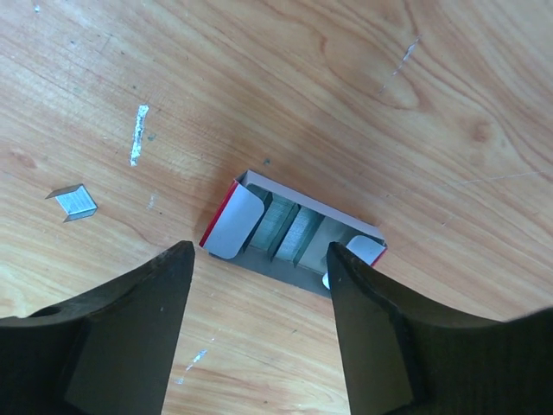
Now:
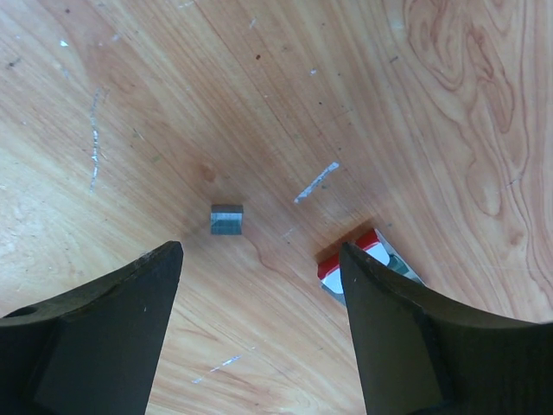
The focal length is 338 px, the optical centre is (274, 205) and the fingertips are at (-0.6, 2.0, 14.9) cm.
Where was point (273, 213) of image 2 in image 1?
[119, 183]
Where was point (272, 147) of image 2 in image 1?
[63, 111]
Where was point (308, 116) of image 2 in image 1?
[70, 62]
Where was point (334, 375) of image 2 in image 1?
[335, 360]
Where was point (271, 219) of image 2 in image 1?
[122, 191]
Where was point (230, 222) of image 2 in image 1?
[83, 205]
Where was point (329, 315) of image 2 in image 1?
[274, 289]
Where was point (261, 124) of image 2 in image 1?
[32, 89]
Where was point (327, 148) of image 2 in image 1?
[120, 91]
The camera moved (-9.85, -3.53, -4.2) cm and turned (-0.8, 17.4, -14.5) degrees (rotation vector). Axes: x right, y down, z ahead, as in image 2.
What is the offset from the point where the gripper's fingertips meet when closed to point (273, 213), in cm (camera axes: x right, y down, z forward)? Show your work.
Match in image 1: (119, 183)
Lens distortion: small
Corrected for the turn = (119, 183) rotated by (0.8, -17.4, 14.5) degrees = (-15, 112)
Shift in x = -15 − 273 = -288 px
Pixels from centre = -15 − 274 = -289 px
Depth = (focal length × move right − pixels from centre × move ahead) ÷ shift = (338 × (-9.85) − (-289) × (-4.2)) ÷ (-288) = (-3329.3 − 1213.8) ÷ (-288) = -4543.1 ÷ (-288) = 15.8 cm
Right of the camera = (x − centre x) × depth ÷ focal length = (273 − 274) × 15.8 ÷ 338 = 0.0 cm
Down from the camera = (y − centre y) × depth ÷ focal length = (213 − 205) × 15.8 ÷ 338 = 0.4 cm
From the fingertips = (right, down, depth) − fingertips = (0.0, 0.4, 15.8) − (-0.6, 2.0, 14.9) = (0.6, -1.6, 0.9) cm
Between the fingers? no
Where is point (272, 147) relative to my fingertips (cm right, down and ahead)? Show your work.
Match in image 1: (63, 111)
Lens distortion: small
Corrected for the turn = (63, 111) rotated by (0.8, -17.4, 14.5) degrees = (-75, -1)
Shift in x = -75 − 272 = -347 px
Pixels from centre = -75 − 274 = -349 px
Depth = (focal length × move right − pixels from centre × move ahead) ÷ shift = (338 × (-9.85) − (-349) × (-4.2)) ÷ (-347) = (-3329.3 − 1465.8) ÷ (-347) = -4795.1 ÷ (-347) = 13.8 cm
Right of the camera = (x − centre x) × depth ÷ focal length = (272 − 274) × 13.8 ÷ 338 = -0.1 cm
Down from the camera = (y − centre y) × depth ÷ focal length = (147 − 205) × 13.8 ÷ 338 = -2.4 cm
From the fingertips = (right, down, depth) − fingertips = (-0.1, -2.4, 13.8) − (-0.6, 2.0, 14.9) = (0.5, -4.4, -1.1) cm
Between the fingers? no
